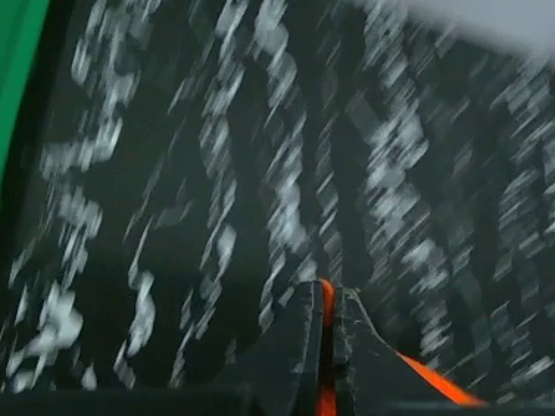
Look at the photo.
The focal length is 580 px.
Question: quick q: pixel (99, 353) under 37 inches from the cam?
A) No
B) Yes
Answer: B

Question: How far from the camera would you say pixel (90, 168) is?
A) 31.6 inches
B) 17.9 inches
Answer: B

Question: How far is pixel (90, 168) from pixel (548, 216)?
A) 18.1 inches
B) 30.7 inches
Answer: A

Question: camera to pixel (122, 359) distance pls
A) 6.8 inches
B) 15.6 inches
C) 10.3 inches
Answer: B

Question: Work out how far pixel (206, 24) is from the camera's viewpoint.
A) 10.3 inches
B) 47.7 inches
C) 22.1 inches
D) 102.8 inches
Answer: C

